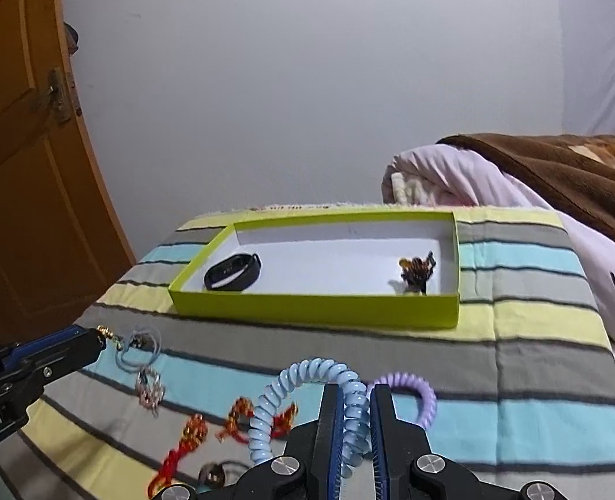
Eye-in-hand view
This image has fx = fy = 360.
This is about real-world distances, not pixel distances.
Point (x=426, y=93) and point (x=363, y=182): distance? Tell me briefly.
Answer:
roughly 46.0 cm
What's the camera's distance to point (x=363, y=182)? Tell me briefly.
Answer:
About 144.4 cm from the camera.
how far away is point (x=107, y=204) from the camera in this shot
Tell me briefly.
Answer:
Looks like 99.3 cm.
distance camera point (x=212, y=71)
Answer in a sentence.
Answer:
That's 116.5 cm.
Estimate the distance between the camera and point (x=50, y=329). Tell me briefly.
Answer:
Close to 119.9 cm.
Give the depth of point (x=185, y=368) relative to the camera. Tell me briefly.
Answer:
Approximately 28.5 cm.
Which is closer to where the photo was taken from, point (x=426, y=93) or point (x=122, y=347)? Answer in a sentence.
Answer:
Point (x=122, y=347) is closest.
